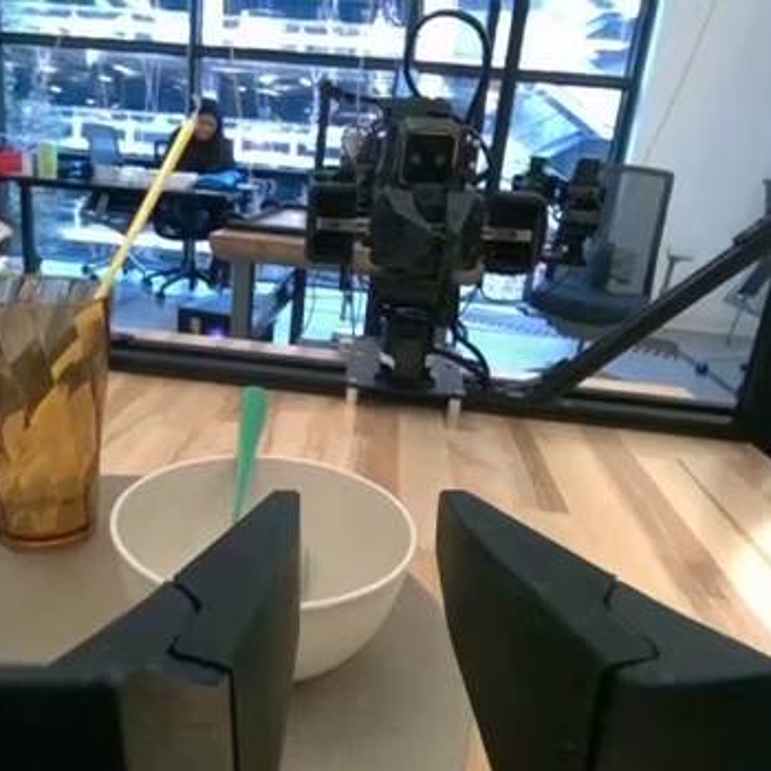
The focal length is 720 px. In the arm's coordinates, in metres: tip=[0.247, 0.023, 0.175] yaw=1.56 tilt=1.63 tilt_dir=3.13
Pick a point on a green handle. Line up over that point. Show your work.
Green handle: at (250, 441)
Where the gripper would land: below the picture
Gap right in the picture ≈ -0.042 m
Gap up in the picture ≈ 0.308 m
Picture right, in the arm's axes = (cos(yaw), sin(yaw)) = (cos(1.56), sin(1.56)) = (0.011, 1.000)
Picture up, in the arm's axes = (-sin(yaw), cos(yaw)) = (-1.000, 0.011)
Move = gap right × picture right + gap up × picture up = -0.042 × (0.011, 1.000) + 0.308 × (-1.000, 0.011) = (-0.308, -0.039) m
New position = tip + move = (0.247, 0.023) + (-0.308, -0.039) = (-0.061, -0.016) m
Distance to move = √((-0.308)² + (-0.039)²) = 0.310 m
Lined up before moving (within 0.02 m)? 0.310 ≥ 0.02, so no
